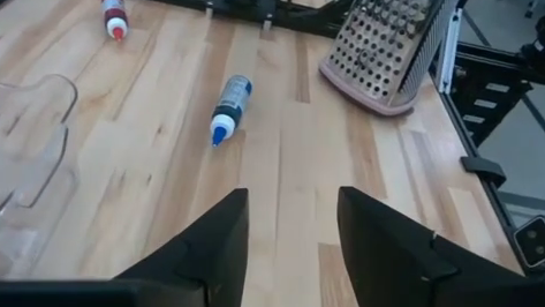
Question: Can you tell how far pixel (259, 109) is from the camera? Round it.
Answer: ~52 cm.

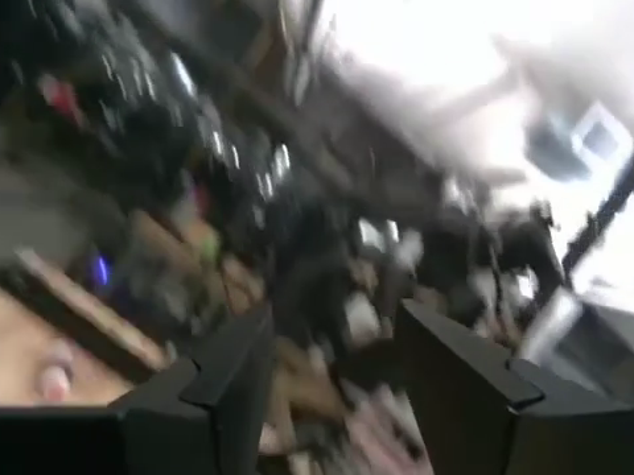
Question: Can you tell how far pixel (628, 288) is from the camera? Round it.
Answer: ~341 cm.

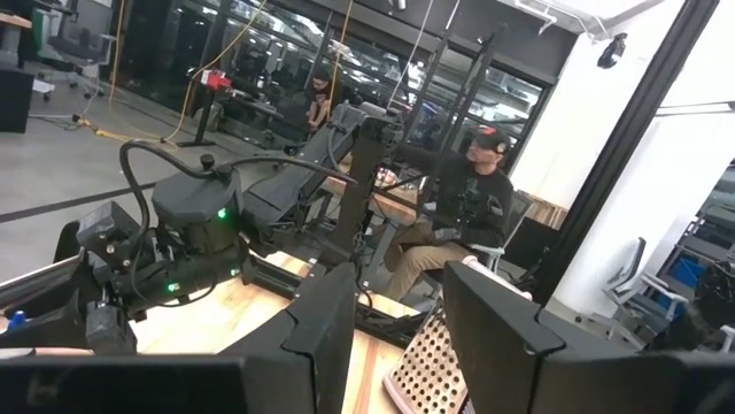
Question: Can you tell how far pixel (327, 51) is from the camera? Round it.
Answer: ~432 cm.

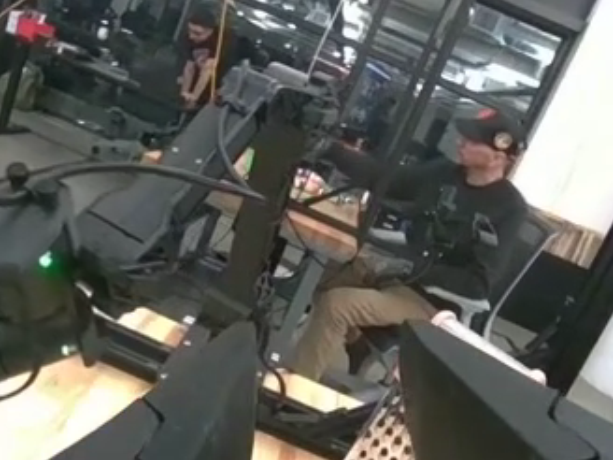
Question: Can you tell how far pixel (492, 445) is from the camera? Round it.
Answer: ~7 cm.

